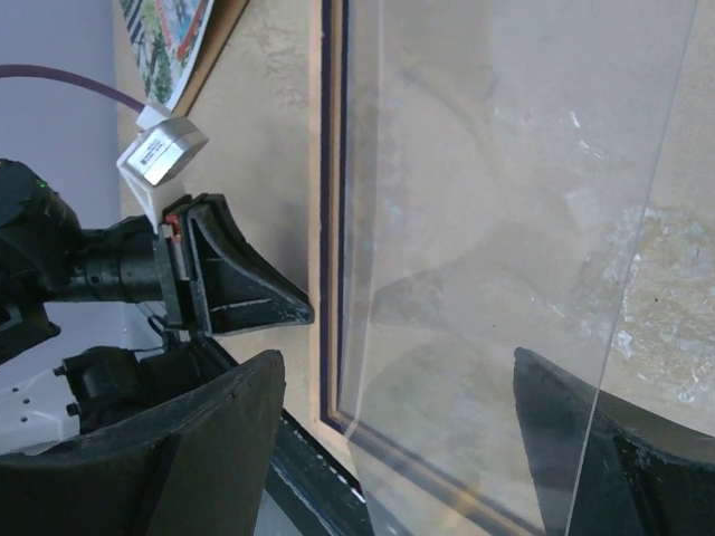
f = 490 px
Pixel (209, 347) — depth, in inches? 24.0 in
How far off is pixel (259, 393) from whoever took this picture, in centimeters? 12.3 cm
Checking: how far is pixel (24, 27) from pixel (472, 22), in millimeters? 623 mm
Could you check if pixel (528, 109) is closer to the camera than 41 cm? yes
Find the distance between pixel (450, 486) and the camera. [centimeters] 33.6 cm
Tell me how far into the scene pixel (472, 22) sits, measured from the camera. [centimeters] 26.8 cm
